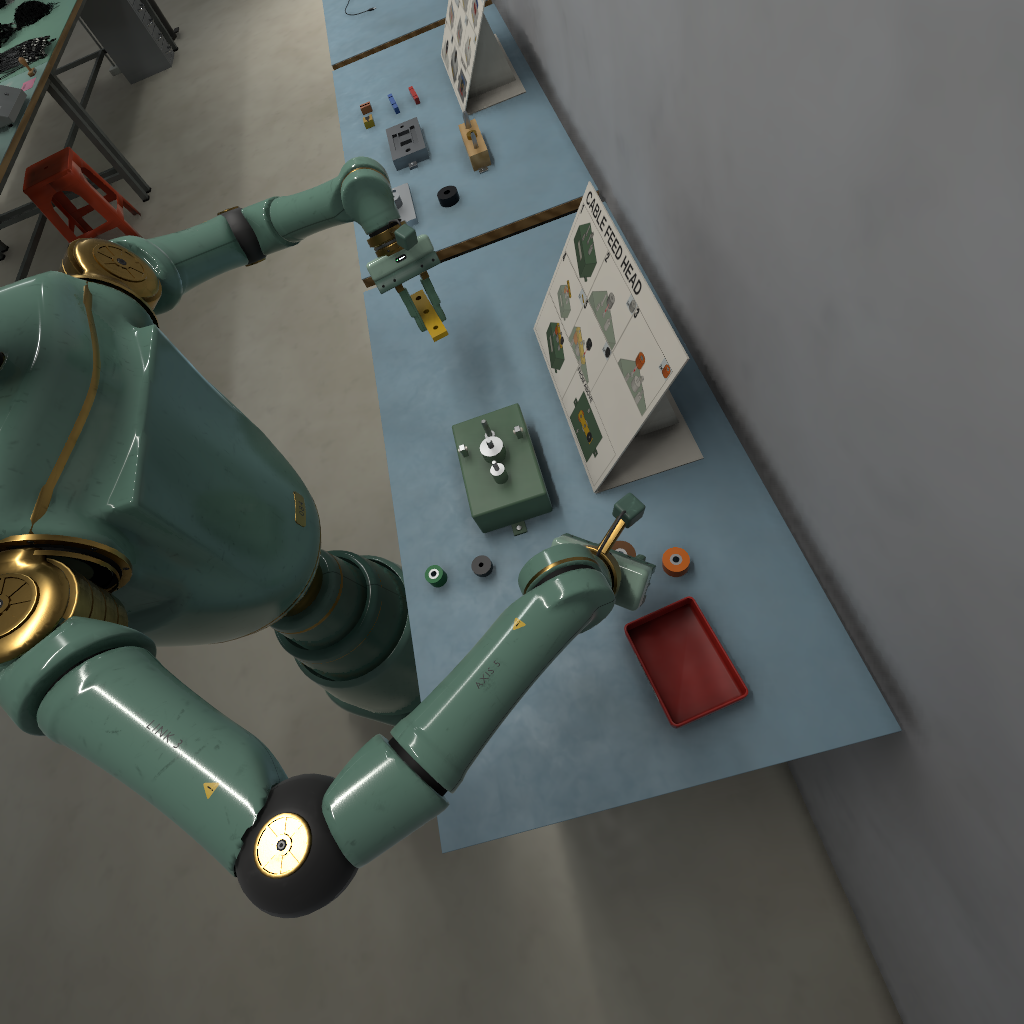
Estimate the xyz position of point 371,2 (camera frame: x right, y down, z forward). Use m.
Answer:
(-0.561, -2.034, 2.141)

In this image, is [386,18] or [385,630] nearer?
[385,630]

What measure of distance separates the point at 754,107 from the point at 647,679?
0.711 meters

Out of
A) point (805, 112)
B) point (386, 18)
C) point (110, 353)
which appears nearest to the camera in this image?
point (805, 112)

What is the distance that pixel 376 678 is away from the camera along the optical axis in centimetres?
116.4

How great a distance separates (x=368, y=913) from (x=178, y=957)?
568 mm

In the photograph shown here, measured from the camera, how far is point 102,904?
1.593 m

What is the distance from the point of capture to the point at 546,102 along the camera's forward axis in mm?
1516

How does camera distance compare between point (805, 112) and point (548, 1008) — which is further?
point (548, 1008)

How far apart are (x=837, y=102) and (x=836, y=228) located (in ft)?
0.339

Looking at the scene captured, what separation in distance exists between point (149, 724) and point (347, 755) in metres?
1.360

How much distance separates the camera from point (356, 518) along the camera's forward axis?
6.603 ft

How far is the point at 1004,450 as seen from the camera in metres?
0.416

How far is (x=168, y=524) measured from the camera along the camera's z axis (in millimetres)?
578

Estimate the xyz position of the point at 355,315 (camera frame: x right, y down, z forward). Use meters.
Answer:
(-0.743, -0.933, 2.548)

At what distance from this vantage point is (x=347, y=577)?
3.512 feet

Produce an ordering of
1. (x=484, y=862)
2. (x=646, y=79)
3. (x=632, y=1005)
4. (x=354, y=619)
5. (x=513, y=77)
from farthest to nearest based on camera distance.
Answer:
(x=513, y=77) → (x=484, y=862) → (x=632, y=1005) → (x=354, y=619) → (x=646, y=79)

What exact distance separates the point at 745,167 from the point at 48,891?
2.535 meters

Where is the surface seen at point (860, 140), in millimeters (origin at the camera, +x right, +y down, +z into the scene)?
(298, -318, 459)

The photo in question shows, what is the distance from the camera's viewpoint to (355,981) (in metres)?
1.362

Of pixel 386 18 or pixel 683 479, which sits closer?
pixel 683 479

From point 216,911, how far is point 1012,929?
1790mm

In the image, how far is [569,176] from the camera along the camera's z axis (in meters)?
1.339
